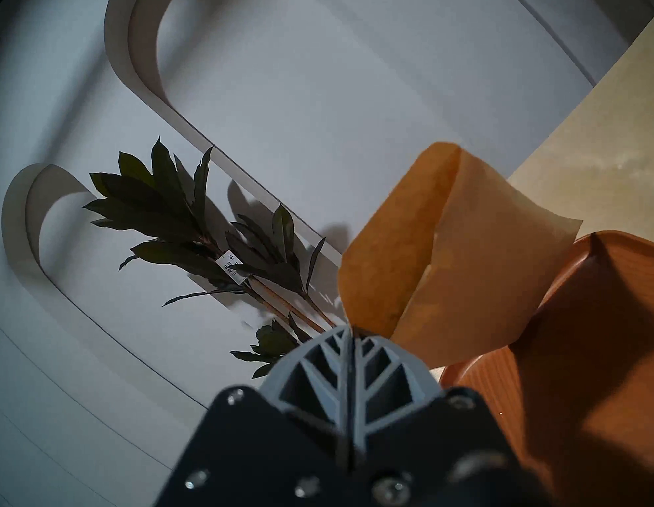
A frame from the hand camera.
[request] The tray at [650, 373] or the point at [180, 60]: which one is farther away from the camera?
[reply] point at [180, 60]
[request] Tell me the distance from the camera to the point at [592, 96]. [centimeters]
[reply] 31
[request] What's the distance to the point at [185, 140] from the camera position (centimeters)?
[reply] 130
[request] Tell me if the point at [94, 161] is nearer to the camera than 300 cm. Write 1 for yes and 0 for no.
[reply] 1
